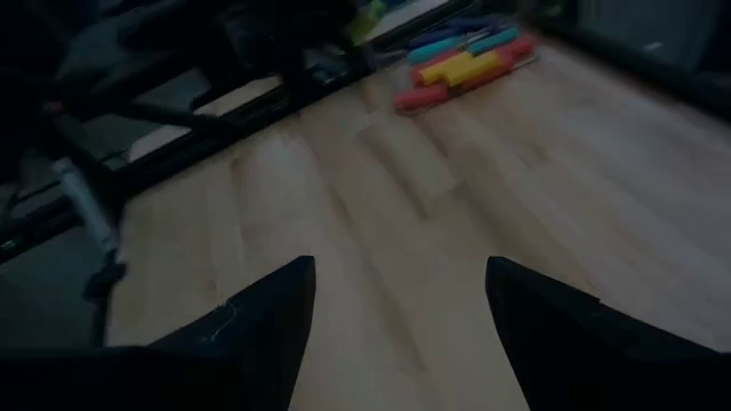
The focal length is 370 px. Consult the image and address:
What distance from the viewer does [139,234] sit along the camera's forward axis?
55.7cm

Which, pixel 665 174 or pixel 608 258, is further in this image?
pixel 665 174

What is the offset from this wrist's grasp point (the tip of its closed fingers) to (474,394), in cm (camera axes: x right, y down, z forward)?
(7.5, 13.2, 18.9)

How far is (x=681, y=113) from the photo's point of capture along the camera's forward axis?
1.328 feet

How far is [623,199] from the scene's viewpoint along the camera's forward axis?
0.36 meters

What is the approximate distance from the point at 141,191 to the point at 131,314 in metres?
0.25

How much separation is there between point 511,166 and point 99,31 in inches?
45.90

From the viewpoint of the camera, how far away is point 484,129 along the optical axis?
1.569 ft

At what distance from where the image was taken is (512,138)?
455 mm

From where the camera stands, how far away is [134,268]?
51.3 cm

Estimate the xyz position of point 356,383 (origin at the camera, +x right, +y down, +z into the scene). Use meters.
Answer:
(-0.010, 0.156, 0.331)

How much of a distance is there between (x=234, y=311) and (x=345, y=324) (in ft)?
1.03

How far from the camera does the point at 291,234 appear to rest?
1.525 feet

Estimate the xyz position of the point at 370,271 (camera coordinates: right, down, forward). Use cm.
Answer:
(0.2, 6.8, 39.9)

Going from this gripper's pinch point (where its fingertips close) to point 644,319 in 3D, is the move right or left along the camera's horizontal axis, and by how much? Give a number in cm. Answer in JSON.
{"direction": "right", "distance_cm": 21.0}

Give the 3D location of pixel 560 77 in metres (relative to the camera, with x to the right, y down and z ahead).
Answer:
(0.258, -0.176, 0.499)

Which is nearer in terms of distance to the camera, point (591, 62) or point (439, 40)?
point (591, 62)

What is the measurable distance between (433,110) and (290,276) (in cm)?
48.4

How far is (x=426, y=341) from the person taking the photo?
1.099 ft

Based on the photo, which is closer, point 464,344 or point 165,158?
point 464,344

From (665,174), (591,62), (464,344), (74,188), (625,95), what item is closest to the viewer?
(464,344)

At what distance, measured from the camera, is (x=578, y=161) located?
40.5 cm

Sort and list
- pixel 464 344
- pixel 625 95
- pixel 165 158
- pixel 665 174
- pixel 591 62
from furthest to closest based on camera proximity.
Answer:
pixel 165 158 > pixel 591 62 > pixel 625 95 > pixel 665 174 > pixel 464 344

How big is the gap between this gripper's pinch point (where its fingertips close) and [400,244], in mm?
300

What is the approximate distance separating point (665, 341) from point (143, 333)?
0.51m

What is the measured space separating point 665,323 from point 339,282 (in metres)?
0.29

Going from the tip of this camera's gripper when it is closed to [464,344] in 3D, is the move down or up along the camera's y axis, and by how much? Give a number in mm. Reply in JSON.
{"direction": "down", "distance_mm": 100}
